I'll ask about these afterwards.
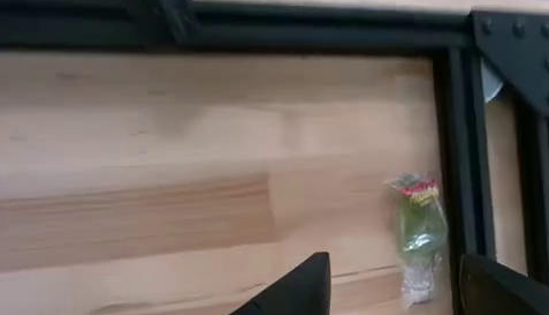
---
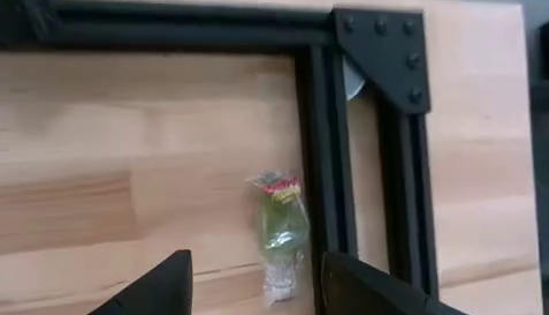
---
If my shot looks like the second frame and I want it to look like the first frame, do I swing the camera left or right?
left
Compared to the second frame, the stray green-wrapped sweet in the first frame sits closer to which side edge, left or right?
right
